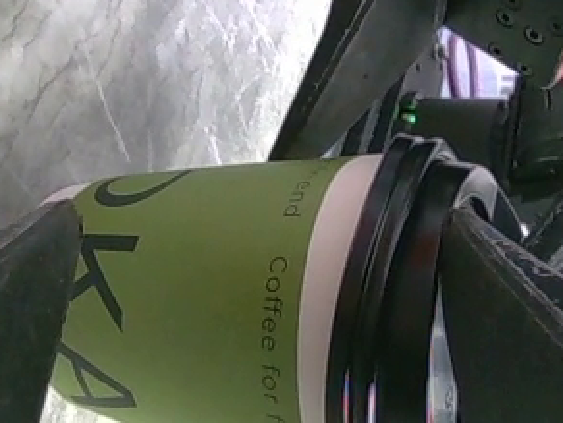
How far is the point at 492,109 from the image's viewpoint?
0.436 meters

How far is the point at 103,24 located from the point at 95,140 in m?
0.036

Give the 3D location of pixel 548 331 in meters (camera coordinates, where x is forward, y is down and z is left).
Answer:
(0.088, 0.014, -0.031)

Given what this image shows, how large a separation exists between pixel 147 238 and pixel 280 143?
0.052m

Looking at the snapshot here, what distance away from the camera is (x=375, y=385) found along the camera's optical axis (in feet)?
0.457

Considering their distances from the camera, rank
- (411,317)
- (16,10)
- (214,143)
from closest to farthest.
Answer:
(411,317) → (16,10) → (214,143)

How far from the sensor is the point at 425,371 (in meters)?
0.136

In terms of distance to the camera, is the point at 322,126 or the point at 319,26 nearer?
the point at 322,126

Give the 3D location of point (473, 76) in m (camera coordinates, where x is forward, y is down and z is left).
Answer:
(0.567, -0.103, -0.146)

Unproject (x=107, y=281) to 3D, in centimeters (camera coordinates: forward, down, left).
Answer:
(17.1, 1.5, 3.9)

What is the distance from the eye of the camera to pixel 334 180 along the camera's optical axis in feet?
0.516

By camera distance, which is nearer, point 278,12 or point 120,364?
point 120,364

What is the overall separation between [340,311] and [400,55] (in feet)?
0.341

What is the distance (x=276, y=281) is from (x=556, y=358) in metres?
0.070

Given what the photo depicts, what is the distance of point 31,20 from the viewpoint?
20.5 cm

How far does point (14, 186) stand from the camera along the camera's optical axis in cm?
20.5

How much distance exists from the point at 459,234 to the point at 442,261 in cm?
1.1

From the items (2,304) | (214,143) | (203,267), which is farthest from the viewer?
(214,143)

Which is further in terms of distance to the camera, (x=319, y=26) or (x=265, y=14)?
(x=319, y=26)

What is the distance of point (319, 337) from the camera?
0.463 ft

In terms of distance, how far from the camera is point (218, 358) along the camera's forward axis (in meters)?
0.154

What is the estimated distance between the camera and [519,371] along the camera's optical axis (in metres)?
0.098
